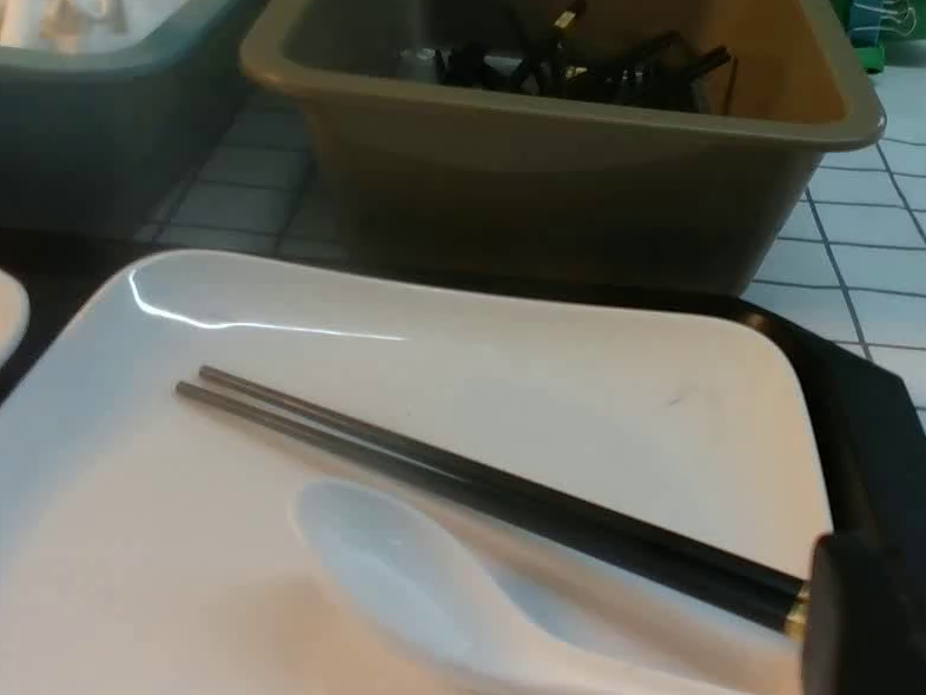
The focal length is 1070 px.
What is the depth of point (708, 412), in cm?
35.3
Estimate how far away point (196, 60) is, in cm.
42.3
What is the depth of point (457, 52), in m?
0.590
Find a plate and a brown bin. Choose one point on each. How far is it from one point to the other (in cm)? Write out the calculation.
Plate: at (579, 384), depth: about 36.2 cm
Brown bin: at (567, 183), depth: about 38.5 cm
Gap in the image plane: about 7.2 cm
Depth gap = 38.5 - 36.2 = 2.3 cm
Distance = sqrt(gap in the image plane^2 + depth gap^2) = sqrt(7.2^2 + 2.3^2) = 7.6 cm
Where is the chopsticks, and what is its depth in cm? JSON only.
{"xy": [497, 489], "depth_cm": 31.8}
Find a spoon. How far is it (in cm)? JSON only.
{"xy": [425, 584], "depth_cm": 28.9}
